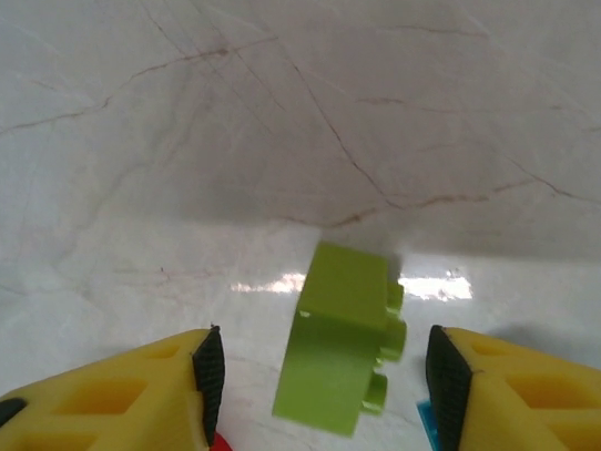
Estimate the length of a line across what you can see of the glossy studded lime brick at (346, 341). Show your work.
Real size ≈ 2.4 cm
Edge pixels: (290, 328), (400, 355)
Size in pixels = √((400 - 290)² + (355 - 328)²) = 113 px
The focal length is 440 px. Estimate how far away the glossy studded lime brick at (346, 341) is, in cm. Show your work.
Depth = focal length · real size / size in pixels = 440 · 2.4 / 113 = 9.3 cm
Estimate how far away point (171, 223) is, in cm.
12.4
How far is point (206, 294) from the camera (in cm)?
13.0
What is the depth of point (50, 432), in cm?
5.7
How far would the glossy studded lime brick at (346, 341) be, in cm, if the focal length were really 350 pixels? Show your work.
Depth = focal length · real size / size in pixels = 350 · 2.4 / 113 = 7.4 cm
